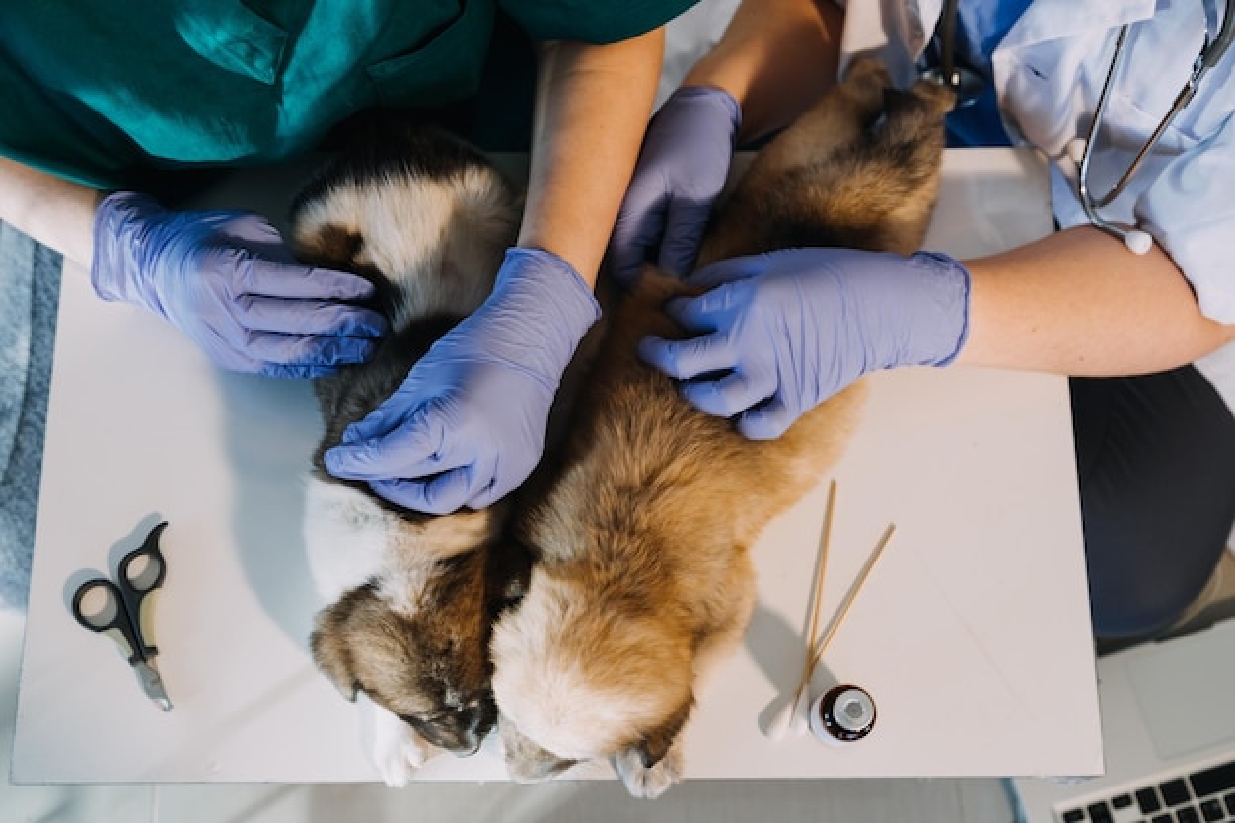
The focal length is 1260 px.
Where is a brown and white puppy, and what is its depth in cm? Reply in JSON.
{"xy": [689, 464], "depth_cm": 70.9}
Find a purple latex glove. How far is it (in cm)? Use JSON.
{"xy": [809, 328], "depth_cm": 71.3}
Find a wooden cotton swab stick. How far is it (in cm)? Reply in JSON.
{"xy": [798, 703], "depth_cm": 70.2}
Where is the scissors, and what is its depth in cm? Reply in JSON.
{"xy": [129, 610], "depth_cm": 71.5}
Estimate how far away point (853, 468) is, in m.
0.74
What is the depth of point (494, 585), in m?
0.70
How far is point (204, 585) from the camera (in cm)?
72.8
